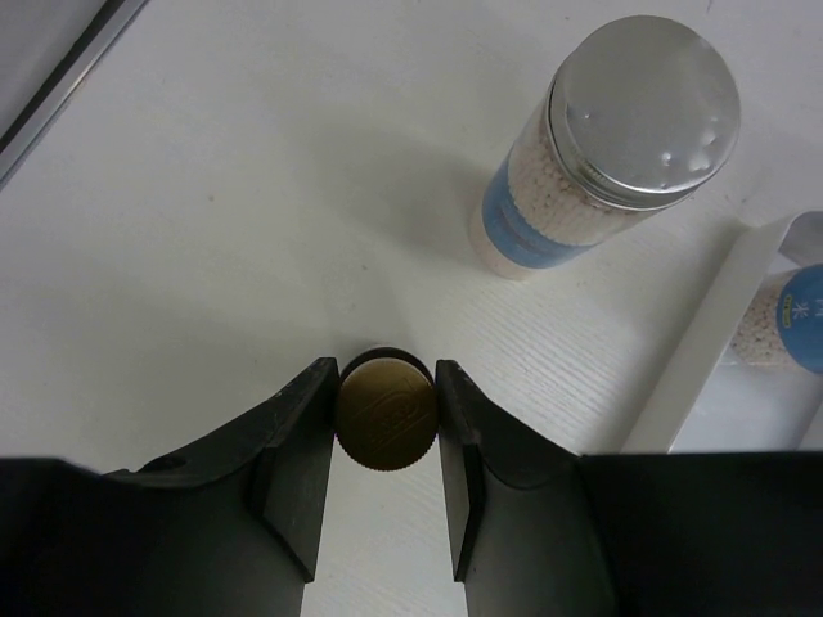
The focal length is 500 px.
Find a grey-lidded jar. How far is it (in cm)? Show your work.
Location: (635, 122)
Edge pixels: (544, 100), (655, 211)
Size in the image = √((655 − 544)² + (211 − 100)²) = 157 px
True size ≈ 5.0 cm
Depth = focal length × true size ÷ size in the image = 500 × 5.0 ÷ 157 = 15.9 cm
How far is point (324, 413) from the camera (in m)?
0.128
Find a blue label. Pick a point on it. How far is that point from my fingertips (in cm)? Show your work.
Where the fingertips would meet: pixel (385, 371), depth ≈ 14.9 cm
Blue label: pixel (801, 296), depth ≈ 24.6 cm
Ahead = object depth − fingertip depth = 24.6 − 14.9 = 9.7 cm
Right of the fingertips ≈ 20.3 cm
Down from the fingertips ≈ -2.6 cm
Distance = √(ahead² + right² + down²) = √(9.7² + 20.3² + (-2.6)²) = 22.6 cm
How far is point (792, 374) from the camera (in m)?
0.299
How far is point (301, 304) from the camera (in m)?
0.288
